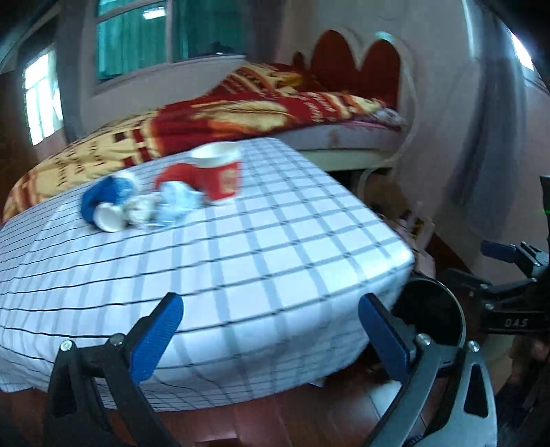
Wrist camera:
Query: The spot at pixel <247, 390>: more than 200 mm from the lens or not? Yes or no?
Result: yes
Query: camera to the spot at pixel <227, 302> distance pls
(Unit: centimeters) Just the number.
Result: 18.1
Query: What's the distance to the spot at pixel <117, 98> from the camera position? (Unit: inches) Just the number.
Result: 51.0
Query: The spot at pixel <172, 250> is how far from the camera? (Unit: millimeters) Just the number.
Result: 238
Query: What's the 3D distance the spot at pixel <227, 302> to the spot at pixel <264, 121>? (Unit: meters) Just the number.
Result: 0.591
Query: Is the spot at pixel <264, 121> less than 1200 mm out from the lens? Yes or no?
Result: yes
